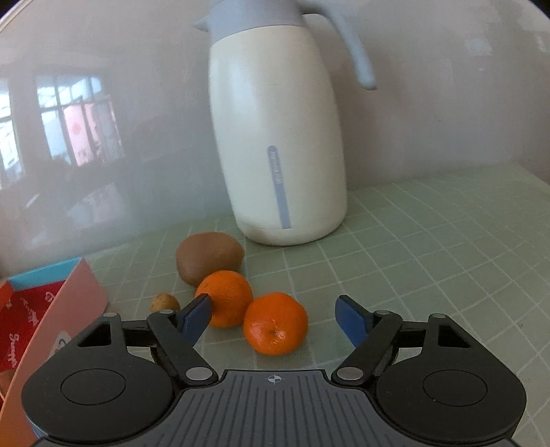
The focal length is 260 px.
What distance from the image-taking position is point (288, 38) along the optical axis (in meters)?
0.173

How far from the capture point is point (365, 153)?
345 millimetres

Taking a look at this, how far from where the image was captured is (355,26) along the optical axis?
0.253 m

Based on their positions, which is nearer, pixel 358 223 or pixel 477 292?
pixel 477 292

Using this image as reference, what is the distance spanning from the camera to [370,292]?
0.183m

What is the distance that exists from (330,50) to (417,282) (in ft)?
0.988

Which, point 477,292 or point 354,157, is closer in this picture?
point 477,292

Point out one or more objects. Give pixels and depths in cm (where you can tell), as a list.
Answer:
- green checked tablecloth [412,261]: 20.1 cm
- small brownish nut-like fruit [165,303]
- brown kiwi [209,258]: 20.9 cm

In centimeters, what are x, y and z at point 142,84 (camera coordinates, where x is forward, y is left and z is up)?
(26.7, 17.8, 20.5)

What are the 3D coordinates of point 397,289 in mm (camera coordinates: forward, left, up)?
(179, -94, -40)

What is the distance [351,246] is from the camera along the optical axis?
0.237 m

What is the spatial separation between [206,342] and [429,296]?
0.549 feet

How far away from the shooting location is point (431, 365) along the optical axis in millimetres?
58

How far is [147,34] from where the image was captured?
0.232 m

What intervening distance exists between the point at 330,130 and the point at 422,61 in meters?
0.250

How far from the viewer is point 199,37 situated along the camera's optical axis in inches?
9.74

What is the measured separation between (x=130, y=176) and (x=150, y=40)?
0.654 ft

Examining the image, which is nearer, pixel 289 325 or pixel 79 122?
pixel 289 325
